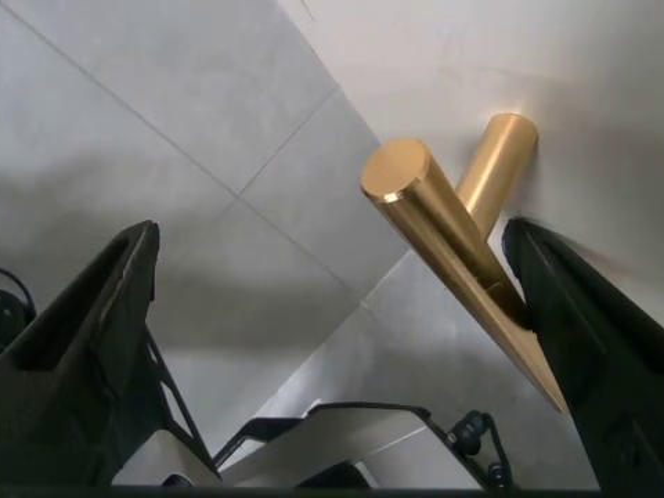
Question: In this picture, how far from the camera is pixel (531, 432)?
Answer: I'd say 69.0 cm.

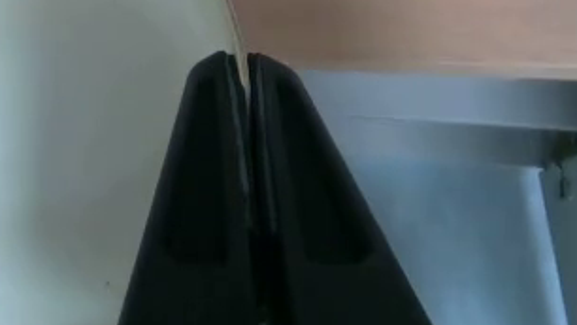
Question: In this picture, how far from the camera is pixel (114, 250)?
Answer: I'd say 15.7 cm.

